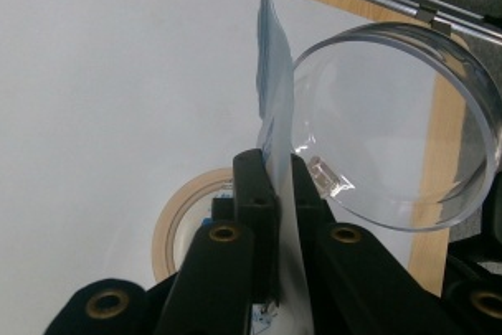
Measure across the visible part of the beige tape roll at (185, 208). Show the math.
Actual span ≈ 5.3 cm
Opposite edges: (152, 263), (219, 169)
Span in pixels = √((219 - 152)² + (263 - 169)²) = 115 px
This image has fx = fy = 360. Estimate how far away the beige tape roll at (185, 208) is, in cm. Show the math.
Depth = focal length × actual span / span in pixels = 360 × 5.3 / 115 = 16.6 cm
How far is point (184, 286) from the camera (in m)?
0.06
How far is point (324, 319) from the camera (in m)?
0.07
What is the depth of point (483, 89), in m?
0.10
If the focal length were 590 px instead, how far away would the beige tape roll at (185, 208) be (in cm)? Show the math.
Depth = focal length × actual span / span in pixels = 590 × 5.3 / 115 = 27.2 cm
